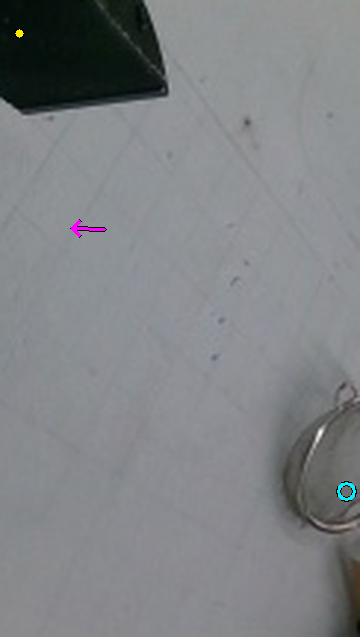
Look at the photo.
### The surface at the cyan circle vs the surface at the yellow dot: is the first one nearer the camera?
no

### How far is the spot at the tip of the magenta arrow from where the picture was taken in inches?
around 7.5 inches

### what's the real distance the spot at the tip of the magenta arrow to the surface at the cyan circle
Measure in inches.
around 7.6 inches

